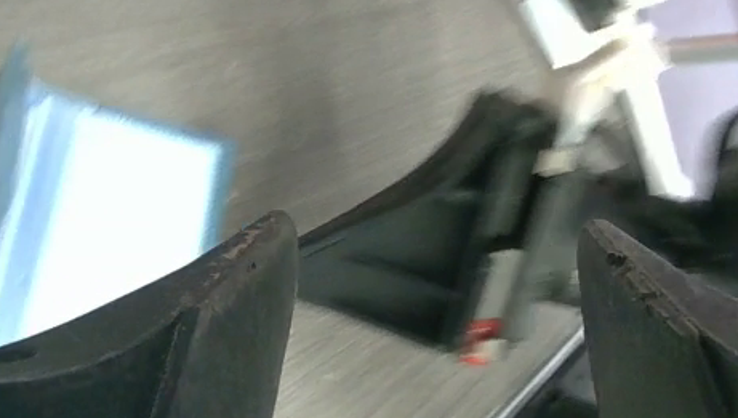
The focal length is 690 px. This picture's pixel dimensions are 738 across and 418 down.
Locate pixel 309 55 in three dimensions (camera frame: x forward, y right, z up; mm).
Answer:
(335, -28, 75)

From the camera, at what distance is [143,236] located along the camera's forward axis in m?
0.27

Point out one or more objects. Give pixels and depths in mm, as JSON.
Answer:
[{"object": "wallet", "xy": [87, 226], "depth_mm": 253}]

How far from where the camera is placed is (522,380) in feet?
1.70

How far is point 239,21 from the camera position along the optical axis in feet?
1.00

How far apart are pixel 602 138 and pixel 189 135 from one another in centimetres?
16.7

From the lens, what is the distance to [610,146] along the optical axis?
26.9 centimetres

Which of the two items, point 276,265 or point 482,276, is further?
point 482,276

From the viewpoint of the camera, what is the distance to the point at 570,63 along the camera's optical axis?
0.26m

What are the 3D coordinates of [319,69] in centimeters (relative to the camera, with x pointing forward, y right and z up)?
(34.1, -2.4, 6.9)

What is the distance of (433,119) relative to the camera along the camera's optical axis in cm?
41.0

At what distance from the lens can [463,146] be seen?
26.9 cm

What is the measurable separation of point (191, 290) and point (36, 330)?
0.556 ft

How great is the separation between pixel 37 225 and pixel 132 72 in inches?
2.62

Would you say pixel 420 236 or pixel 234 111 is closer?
pixel 420 236

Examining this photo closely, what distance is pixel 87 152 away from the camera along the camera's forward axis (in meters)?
0.25

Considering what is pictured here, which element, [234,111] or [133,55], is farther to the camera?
[234,111]
